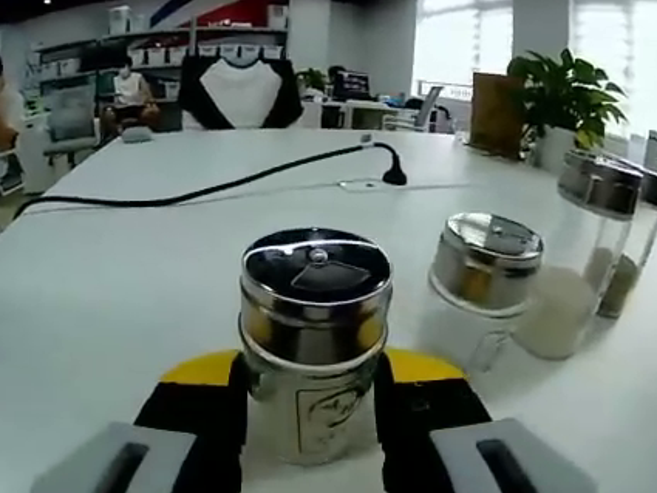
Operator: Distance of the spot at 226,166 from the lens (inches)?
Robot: about 19.9 inches
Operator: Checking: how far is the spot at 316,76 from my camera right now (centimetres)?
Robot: about 286.9 centimetres
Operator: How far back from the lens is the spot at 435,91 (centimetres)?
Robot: about 214.7 centimetres
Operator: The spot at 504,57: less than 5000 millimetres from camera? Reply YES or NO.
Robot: YES
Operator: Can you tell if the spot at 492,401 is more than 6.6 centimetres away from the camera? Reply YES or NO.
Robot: YES
